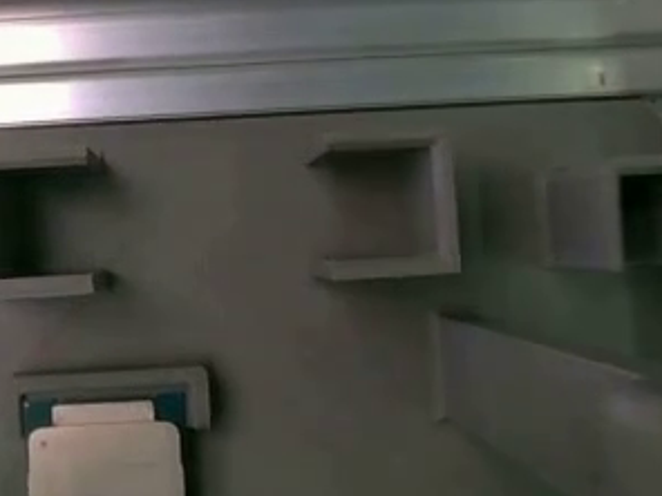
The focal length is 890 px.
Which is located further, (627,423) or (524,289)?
(524,289)

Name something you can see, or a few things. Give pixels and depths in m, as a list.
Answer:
- chip (103,494): 0.243 m

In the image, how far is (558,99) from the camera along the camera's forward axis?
28.5 cm

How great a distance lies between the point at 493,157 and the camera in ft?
0.91

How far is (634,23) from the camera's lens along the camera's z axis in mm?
289

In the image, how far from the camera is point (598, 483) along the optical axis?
0.513 feet

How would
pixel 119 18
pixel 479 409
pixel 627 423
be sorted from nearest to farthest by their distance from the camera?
pixel 627 423, pixel 479 409, pixel 119 18

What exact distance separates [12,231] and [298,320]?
0.287 feet

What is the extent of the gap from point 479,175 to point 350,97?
1.80 inches

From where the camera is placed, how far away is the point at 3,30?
0.26 metres

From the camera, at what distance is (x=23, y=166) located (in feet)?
0.72

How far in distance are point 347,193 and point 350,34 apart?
5.0cm

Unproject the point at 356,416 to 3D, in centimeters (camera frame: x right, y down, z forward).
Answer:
(0.7, 5.0, 27.0)

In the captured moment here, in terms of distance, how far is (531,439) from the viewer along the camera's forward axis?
20.4cm

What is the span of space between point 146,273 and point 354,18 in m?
0.10

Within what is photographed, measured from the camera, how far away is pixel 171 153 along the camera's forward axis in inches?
10.27

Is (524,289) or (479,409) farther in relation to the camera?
(524,289)

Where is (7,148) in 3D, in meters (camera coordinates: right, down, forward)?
(-0.083, -0.026, 0.220)
